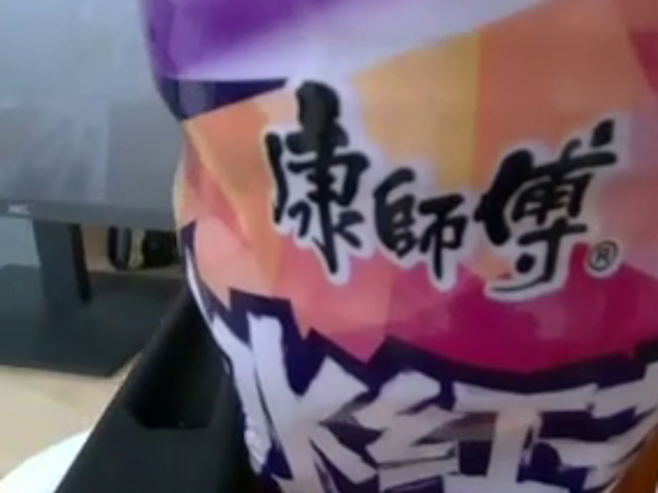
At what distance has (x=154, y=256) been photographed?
80.1 centimetres

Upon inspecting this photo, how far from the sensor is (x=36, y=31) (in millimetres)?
622

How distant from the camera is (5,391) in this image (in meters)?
0.593

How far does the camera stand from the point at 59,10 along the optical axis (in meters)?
0.617

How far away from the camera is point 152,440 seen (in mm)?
82

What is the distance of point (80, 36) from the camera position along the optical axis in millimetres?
616

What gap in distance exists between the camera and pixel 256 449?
0.271ft

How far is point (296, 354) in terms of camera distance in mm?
70

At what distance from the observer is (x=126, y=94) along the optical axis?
0.618 metres

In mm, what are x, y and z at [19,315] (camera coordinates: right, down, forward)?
(-273, 61, 713)

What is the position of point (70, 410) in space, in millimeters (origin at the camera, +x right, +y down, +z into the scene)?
(-181, 116, 567)

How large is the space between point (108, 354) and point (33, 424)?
93mm

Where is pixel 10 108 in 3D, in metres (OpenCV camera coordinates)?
(-0.251, -0.110, 0.634)
